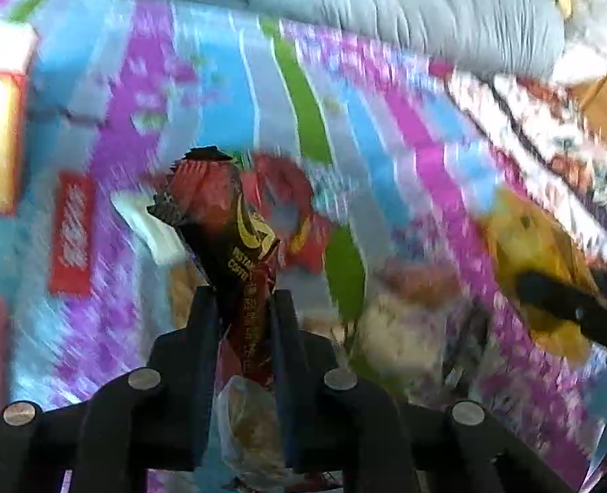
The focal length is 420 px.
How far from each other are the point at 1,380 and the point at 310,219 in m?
0.307

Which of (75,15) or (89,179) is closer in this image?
(89,179)

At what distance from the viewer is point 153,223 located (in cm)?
32.3

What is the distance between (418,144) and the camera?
24.90 inches

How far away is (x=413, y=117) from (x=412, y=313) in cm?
45.0

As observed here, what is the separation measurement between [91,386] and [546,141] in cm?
87.9

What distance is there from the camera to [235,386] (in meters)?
0.120

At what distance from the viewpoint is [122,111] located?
16.58 inches

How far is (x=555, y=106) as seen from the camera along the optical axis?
812mm

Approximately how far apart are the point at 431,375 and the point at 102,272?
0.925 feet

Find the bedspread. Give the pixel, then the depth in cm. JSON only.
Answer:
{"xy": [386, 98], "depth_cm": 70.6}

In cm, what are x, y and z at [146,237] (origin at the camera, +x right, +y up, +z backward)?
(-12.6, 0.5, -31.6)

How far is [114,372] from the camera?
0.246 metres

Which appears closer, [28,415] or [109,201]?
[28,415]

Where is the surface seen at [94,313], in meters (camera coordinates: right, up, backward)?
(-0.145, -0.051, -0.265)

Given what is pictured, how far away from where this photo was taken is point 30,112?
1.178 feet

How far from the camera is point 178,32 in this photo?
598mm

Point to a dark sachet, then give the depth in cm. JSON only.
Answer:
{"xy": [227, 219], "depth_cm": 10.6}

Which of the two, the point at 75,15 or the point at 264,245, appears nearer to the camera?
the point at 264,245
